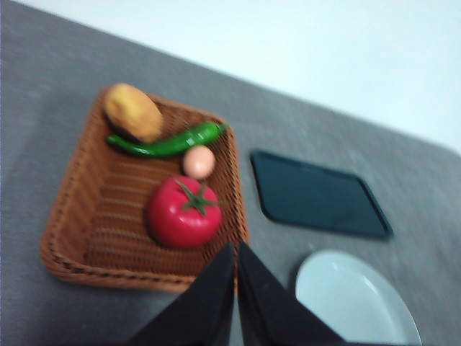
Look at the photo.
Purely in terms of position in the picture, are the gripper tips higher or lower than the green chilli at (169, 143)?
lower

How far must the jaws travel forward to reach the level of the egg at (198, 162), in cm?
31.5 centimeters

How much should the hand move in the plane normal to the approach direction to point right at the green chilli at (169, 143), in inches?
left: 3.7 inches and down: 2.0 inches

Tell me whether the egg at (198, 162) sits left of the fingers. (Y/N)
Y

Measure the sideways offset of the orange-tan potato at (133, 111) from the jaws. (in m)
left: 0.125 meters

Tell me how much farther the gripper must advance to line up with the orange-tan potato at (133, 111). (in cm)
29.4 centimeters

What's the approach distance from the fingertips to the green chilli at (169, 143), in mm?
341 millimeters

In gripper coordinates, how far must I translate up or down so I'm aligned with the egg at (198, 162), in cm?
down: 7.0 centimeters

